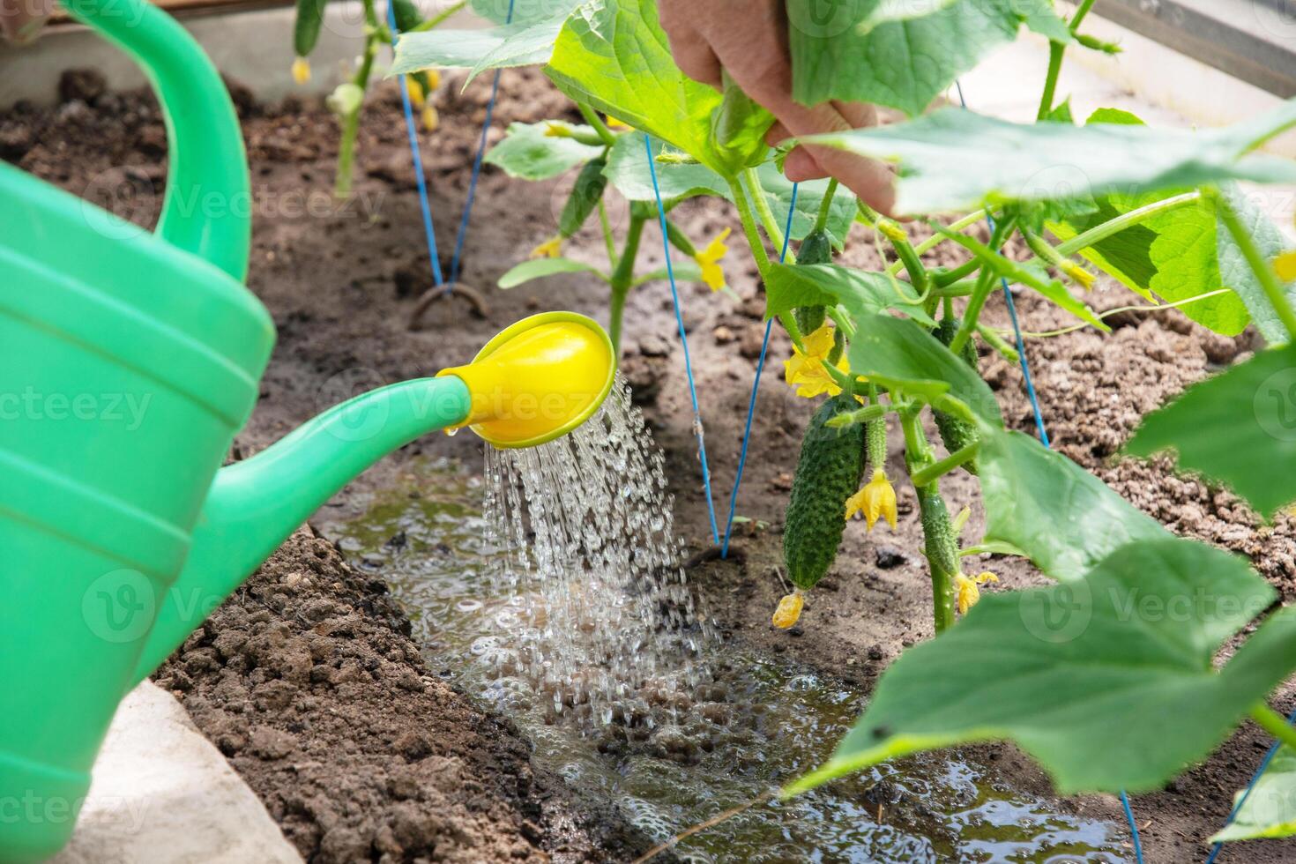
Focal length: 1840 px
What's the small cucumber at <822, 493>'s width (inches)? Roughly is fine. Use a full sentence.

The real width of the small cucumber at <822, 493> is roughly 1 inch.

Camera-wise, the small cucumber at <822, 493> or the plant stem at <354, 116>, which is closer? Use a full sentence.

Depth-wise, of the small cucumber at <822, 493> and the plant stem at <354, 116>, the nearer is the small cucumber.

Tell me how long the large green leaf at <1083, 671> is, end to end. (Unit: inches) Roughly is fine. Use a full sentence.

The longest measurement of the large green leaf at <1083, 671> is around 7 inches.

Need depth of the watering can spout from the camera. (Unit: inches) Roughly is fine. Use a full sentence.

The estimated depth of the watering can spout from the camera is 31 inches.

